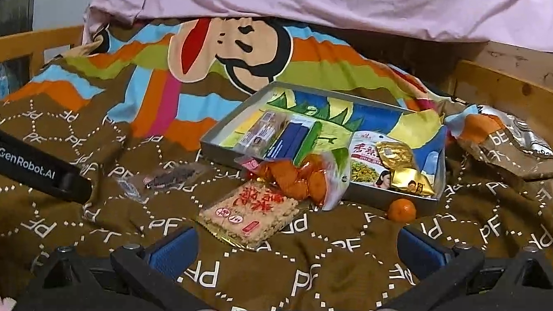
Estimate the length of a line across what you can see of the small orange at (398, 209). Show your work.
Real size ≈ 3.3 cm
Opposite edges: (388, 207), (416, 214)
Size in the image = sqrt((416 - 388)^2 + (214 - 207)^2) = 29 px
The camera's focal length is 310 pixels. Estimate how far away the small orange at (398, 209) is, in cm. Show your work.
Depth = focal length * real size / size in the image = 310 * 3.3 / 29 = 35.3 cm
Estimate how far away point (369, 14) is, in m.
0.707
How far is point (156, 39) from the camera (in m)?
0.702
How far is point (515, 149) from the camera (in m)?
0.399
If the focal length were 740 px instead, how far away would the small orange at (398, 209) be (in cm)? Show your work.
Depth = focal length * real size / size in the image = 740 * 3.3 / 29 = 84.2 cm
